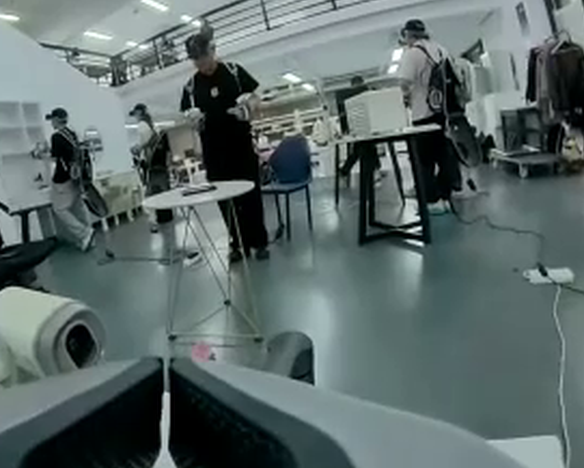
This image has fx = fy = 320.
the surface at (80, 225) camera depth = 2.792 meters
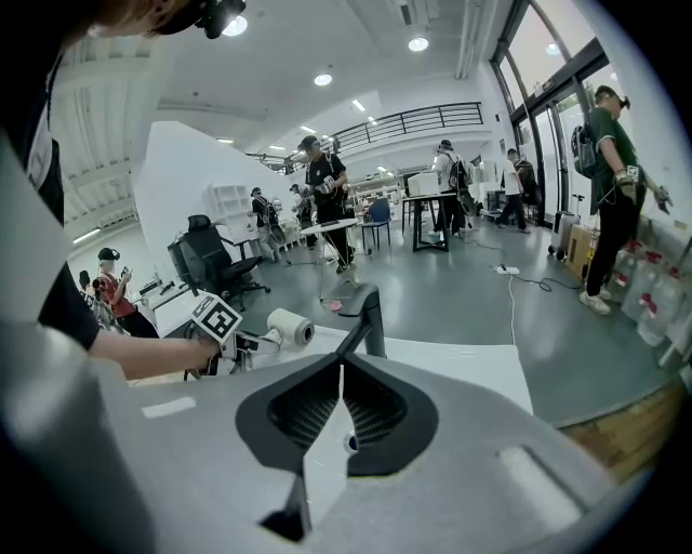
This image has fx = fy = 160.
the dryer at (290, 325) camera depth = 0.379 meters
